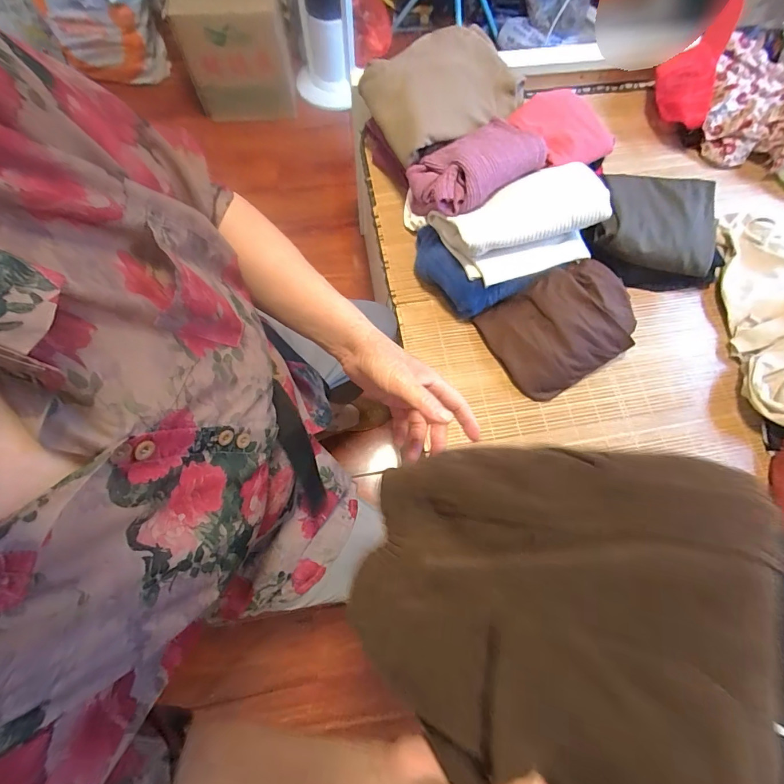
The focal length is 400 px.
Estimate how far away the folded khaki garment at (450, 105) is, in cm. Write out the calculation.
Opposite edges: (374, 121), (501, 57)
Physical size ≈ 28.4 cm
Size in the image = √((501 - 374)² + (121 - 57)²) = 142 px
Depth = focal length × physical size / size in the image = 400 × 28.4 / 142 = 80.0 cm
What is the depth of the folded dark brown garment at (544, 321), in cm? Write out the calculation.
Opposite edges: (500, 364), (623, 284)
Physical size ≈ 26.5 cm
Size in the image = √((623 - 500)² + (364 - 284)²) = 147 px
Depth = focal length × physical size / size in the image = 400 × 26.5 / 147 = 72.1 cm
